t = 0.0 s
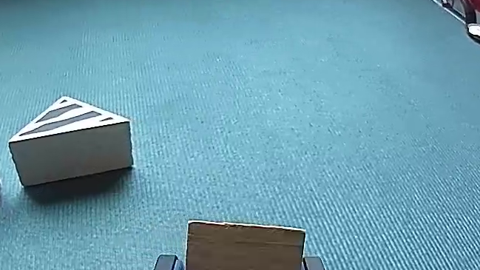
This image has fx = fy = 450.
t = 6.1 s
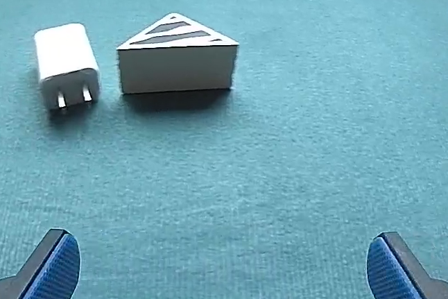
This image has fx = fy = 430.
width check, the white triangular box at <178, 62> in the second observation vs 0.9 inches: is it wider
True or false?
true

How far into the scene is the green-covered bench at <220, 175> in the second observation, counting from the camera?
7.3 inches

